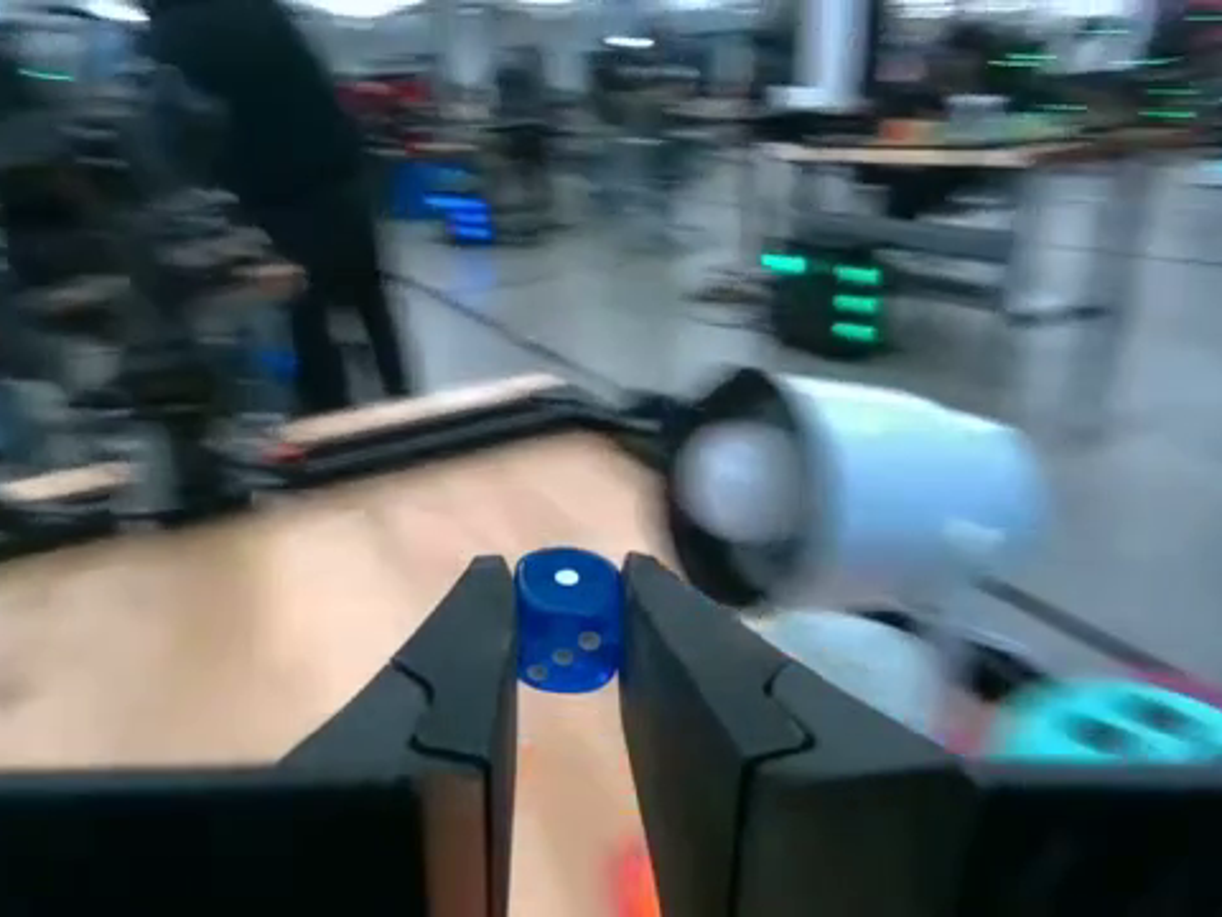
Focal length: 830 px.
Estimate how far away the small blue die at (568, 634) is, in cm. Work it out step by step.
Real size: about 1.8 cm
Edges: (568, 548), (568, 694)
Apparent size = 694 - 548 = 146 px
Distance from the camera = focal length * real size / apparent size = 830 * 1.8 / 146 = 10.2 cm
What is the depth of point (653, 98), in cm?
518.6
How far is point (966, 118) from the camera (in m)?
3.175
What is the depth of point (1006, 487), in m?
0.370
